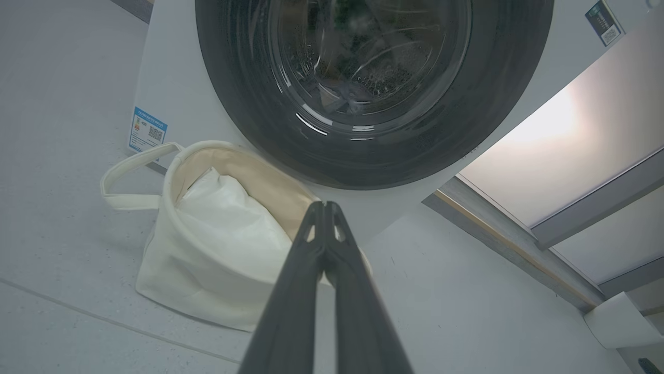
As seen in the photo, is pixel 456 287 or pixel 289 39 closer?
pixel 289 39

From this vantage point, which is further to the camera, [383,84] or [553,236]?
[553,236]

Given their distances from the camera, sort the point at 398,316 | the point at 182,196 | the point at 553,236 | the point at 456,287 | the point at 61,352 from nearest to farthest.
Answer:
the point at 61,352
the point at 182,196
the point at 398,316
the point at 456,287
the point at 553,236

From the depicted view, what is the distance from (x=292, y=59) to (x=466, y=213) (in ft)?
4.400

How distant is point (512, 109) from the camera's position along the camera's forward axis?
389 millimetres

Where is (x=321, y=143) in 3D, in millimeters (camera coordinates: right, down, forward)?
(-14, -69, 480)

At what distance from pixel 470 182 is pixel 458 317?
40.53 inches

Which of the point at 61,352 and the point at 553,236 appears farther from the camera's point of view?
the point at 553,236

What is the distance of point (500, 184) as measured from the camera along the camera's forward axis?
5.566 feet

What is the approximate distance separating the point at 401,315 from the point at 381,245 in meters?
0.237

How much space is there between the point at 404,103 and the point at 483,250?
1270 mm

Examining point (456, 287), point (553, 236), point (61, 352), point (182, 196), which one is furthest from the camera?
point (553, 236)

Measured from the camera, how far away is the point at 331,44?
17.02 inches

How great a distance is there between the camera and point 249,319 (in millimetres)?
456

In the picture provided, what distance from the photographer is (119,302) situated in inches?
16.39

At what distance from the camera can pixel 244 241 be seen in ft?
1.693

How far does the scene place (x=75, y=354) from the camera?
13.61 inches

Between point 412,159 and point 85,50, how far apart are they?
98.2cm

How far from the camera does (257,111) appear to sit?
1.436 ft

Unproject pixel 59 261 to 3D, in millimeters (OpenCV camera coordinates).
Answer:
(-443, 132, 402)

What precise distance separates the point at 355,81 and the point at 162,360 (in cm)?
57.1

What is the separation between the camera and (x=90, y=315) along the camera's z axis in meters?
0.384

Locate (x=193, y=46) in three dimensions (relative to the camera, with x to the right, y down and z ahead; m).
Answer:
(-0.223, -0.220, 0.417)
